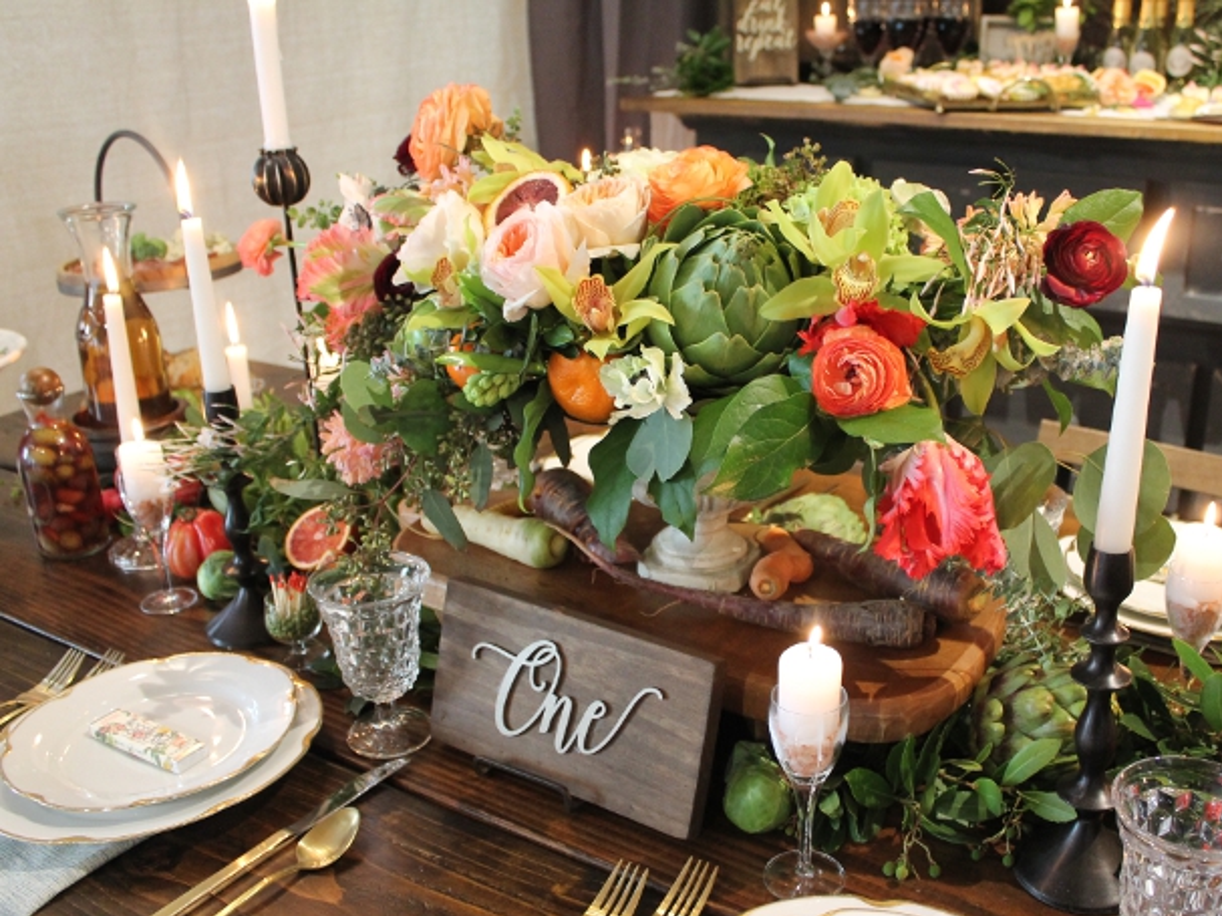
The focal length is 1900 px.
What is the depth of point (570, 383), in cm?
112.3
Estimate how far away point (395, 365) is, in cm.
119.3
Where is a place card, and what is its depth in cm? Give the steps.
Position in the image: (578, 705)
Edges: (441, 637), (709, 770)
Apparent size = √((709 - 441)² + (770 - 637)²) = 299 px
Physical size ≈ 18.0 cm
Distance = focal length · physical size / apparent size = 1900 · 18.0 / 299 = 114.4 cm
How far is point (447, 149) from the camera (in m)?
1.258
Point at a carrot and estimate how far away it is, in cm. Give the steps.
Position in the image: (794, 615)
Edges: (560, 530), (931, 635)
Apparent size = √((931 - 560)² + (635 - 530)²) = 386 px
Physical size ≈ 23.6 cm
Distance = focal length · physical size / apparent size = 1900 · 23.6 / 386 = 116.2 cm
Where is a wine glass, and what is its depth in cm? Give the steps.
Position in the image: (806, 778)
Edges: (802, 896), (808, 713)
Apparent size = √((808 - 802)² + (896 - 713)²) = 183 px
Physical size ≈ 10.1 cm
Distance = focal length · physical size / apparent size = 1900 · 10.1 / 183 = 104.9 cm
